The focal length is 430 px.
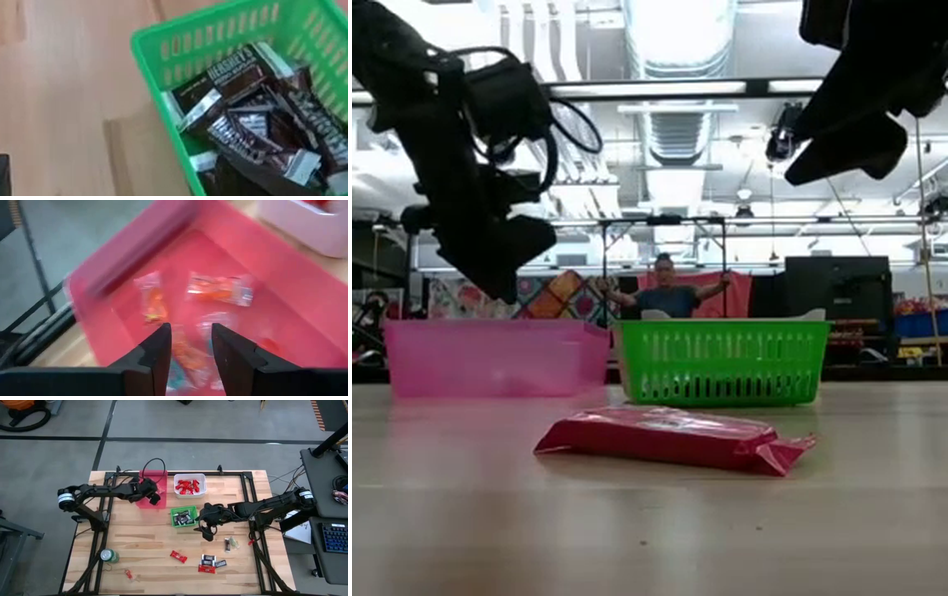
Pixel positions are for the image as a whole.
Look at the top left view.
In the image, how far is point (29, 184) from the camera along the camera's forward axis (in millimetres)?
263

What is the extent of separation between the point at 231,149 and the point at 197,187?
4.4 centimetres

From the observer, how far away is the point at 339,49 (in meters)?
0.260

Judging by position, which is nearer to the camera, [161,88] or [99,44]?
[161,88]

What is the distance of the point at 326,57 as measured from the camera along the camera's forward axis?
271 millimetres

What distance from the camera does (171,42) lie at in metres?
0.260

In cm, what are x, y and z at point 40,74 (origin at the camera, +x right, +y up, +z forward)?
(-9.5, 1.7, 30.1)

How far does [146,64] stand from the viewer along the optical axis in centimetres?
23.7

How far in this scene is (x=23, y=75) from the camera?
30.0 cm

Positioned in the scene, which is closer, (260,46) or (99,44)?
(260,46)

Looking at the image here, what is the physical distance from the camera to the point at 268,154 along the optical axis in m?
0.249

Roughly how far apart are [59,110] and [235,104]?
114 mm

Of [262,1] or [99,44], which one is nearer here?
[262,1]

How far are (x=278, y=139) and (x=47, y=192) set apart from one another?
0.458 feet

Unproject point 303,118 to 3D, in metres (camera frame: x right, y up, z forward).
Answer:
(0.069, -0.011, 0.259)

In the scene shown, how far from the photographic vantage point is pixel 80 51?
31.0 centimetres

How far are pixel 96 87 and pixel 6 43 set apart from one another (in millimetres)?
82

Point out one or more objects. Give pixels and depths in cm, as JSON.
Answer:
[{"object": "dark candy", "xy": [262, 113], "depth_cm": 26.7}]
